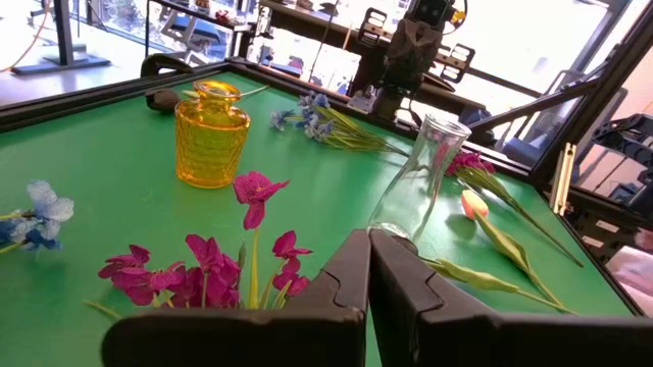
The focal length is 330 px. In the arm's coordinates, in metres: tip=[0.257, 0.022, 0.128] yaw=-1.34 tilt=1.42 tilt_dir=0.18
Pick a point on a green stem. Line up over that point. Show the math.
Green stem: pixel (96, 305)
Where the gripper would land: below the picture
Error right in the picture ≈ -0.122 m
Error up in the picture ≈ 0.061 m
Picture right, in the arm's axes = (cos(yaw), sin(yaw)) = (cos(-1.34), sin(-1.34)) = (0.229, -0.973)
Picture up, in the arm's axes = (-sin(yaw), cos(yaw)) = (0.973, 0.229)
Move = error right * picture right + error up * picture up = -0.122 * (0.229, -0.973) + 0.061 * (0.973, 0.229) = (0.031, 0.133) m
Goal = tip + move = (0.257, 0.022) + (0.031, 0.133) = (0.288, 0.155) m
Distance to move = sqrt(0.031^2 + 0.133^2) = 0.137 m
Lined up before moving (within 0.02 m)? 0.137 >= 0.02, so no
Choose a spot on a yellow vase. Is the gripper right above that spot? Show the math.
Yellow vase: pixel (211, 121)
Where the gripper would land: below the picture
Error right in the picture ≈ -0.110 m
Error up in the picture ≈ 0.227 m
Picture right, in the arm's axes = (cos(yaw), sin(yaw)) = (cos(-1.34), sin(-1.34)) = (0.229, -0.973)
Picture up, in the arm's axes = (-sin(yaw), cos(yaw)) = (0.973, 0.229)
Move = error right * picture right + error up * picture up = -0.110 * (0.229, -0.973) + 0.227 * (0.973, 0.229) = (0.196, 0.159) m
Goal = tip + move = (0.257, 0.022) + (0.196, 0.159) = (0.453, 0.181) m
Distance to move = sqrt(0.196^2 + 0.159^2) = 0.252 m
Lined up (within 0.02 m)? 0.252 >= 0.02, so no
